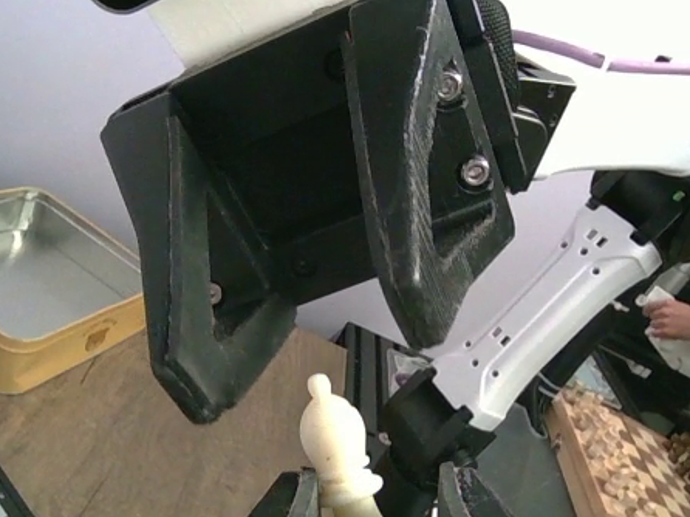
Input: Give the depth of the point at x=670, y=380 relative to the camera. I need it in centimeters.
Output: Estimated at 132.1 centimeters.
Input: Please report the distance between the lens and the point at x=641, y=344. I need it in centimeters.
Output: 130.6 centimeters.
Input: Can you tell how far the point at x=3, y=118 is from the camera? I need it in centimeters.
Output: Approximately 73.6 centimeters.
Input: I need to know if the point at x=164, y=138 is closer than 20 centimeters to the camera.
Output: Yes
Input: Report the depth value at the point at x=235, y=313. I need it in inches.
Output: I'd say 5.6 inches.
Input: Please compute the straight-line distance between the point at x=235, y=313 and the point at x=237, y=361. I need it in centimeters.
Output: roughly 2.6 centimeters
